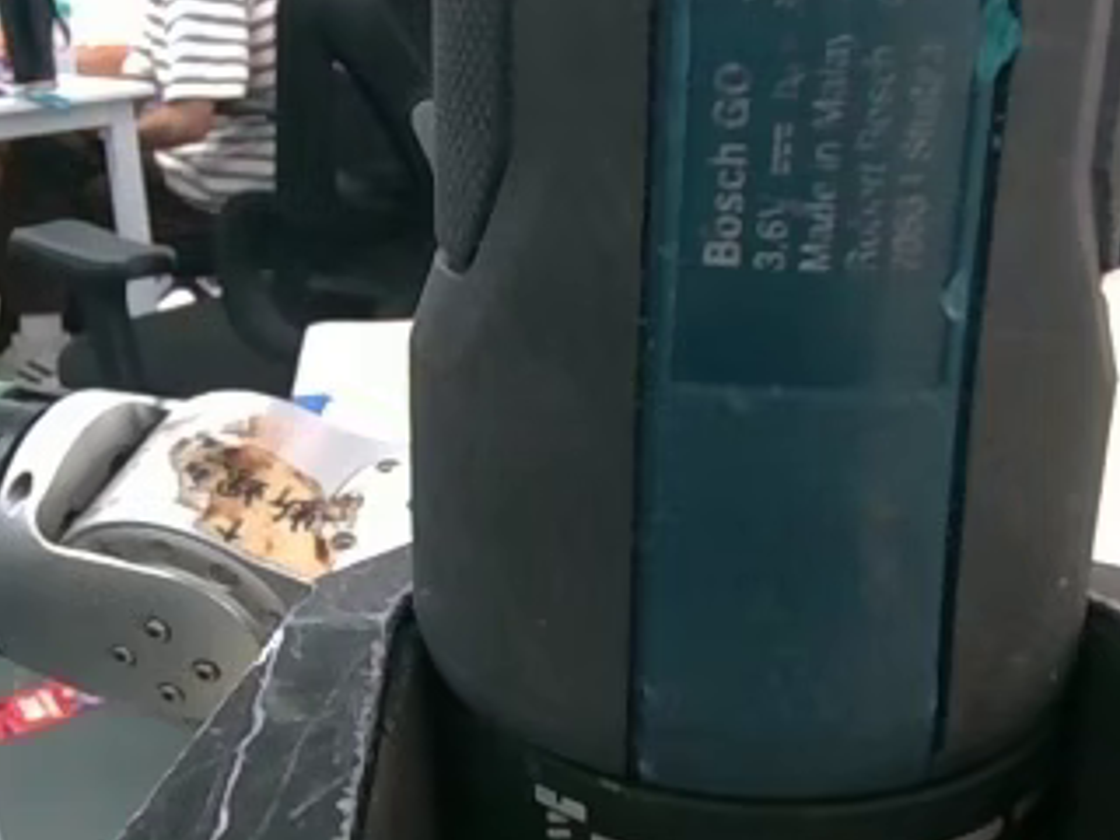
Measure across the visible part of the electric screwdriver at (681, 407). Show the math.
True span ≈ 3.5 cm
Edge pixels: (416, 400), (1109, 419)
Span in the image = √((1109 - 416)² + (419 - 400)²) = 693 px
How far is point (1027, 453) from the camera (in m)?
0.066
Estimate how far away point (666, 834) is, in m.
0.069
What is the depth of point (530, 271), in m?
0.064
